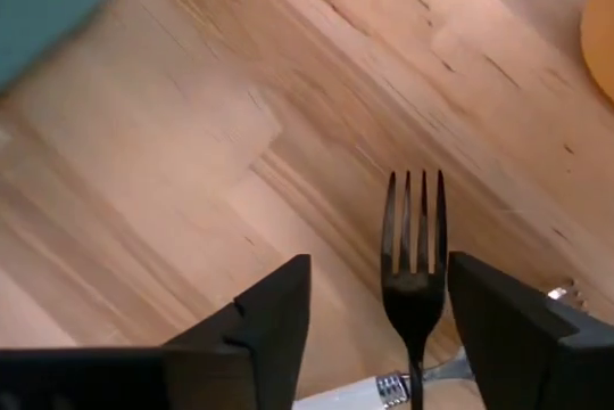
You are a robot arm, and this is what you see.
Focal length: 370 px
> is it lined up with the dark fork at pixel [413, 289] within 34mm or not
Yep.
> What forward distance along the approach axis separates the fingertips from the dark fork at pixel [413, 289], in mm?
Still 10mm.
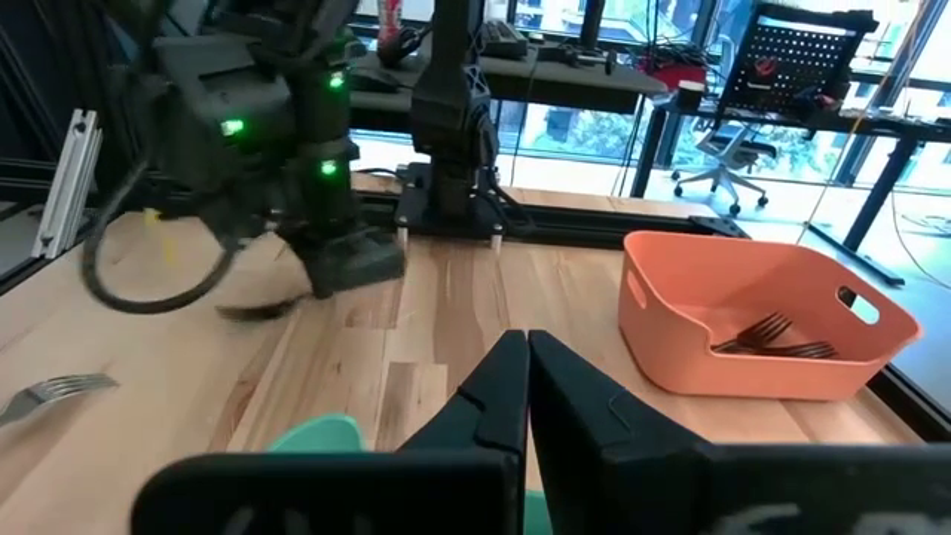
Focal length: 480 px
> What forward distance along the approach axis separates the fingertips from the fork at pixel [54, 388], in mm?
Still 153mm.
